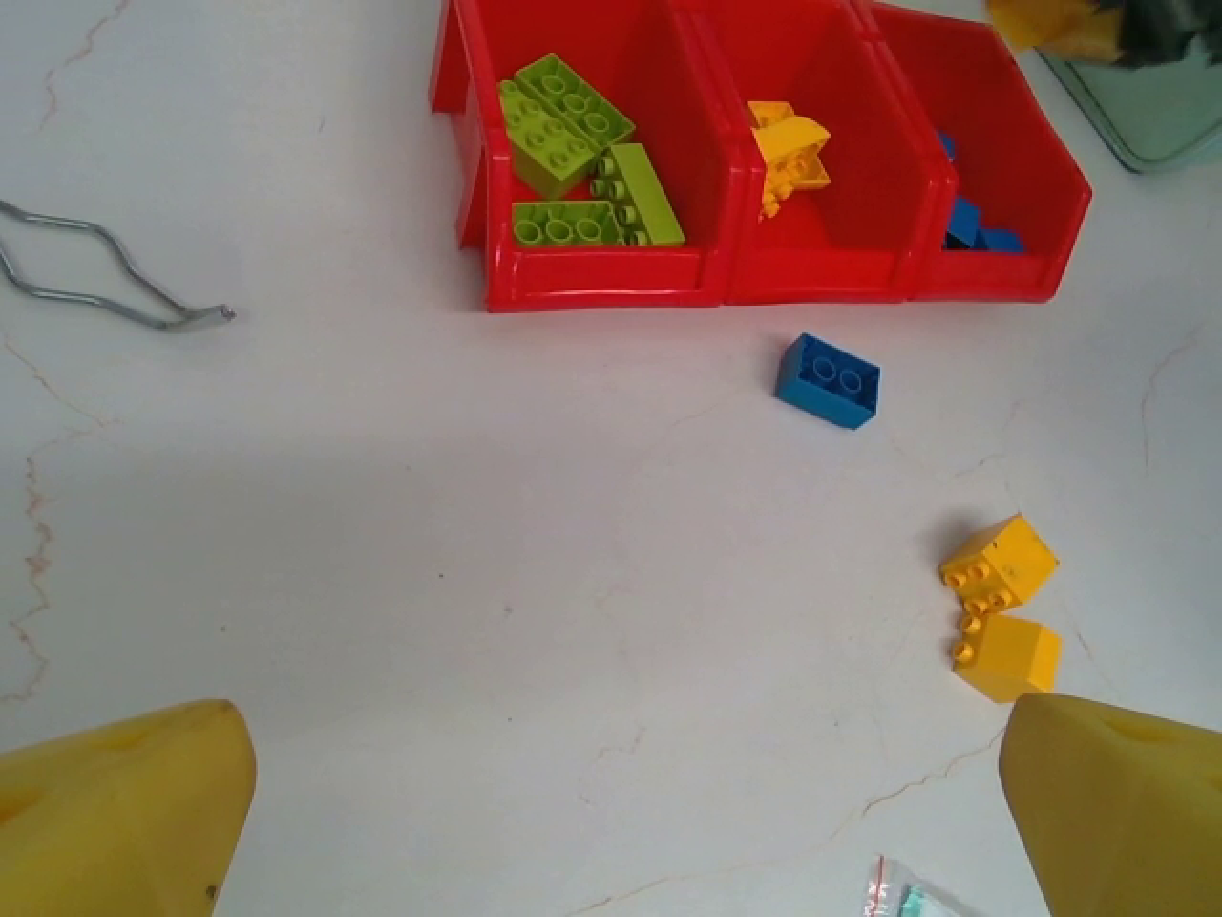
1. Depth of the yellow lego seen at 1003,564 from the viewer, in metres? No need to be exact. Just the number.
0.36
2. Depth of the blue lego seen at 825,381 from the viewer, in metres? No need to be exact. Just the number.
0.39
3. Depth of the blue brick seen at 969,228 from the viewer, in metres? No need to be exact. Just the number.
0.46
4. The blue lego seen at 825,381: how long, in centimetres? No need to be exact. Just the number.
5
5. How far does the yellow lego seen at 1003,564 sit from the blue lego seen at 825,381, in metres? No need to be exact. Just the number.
0.12
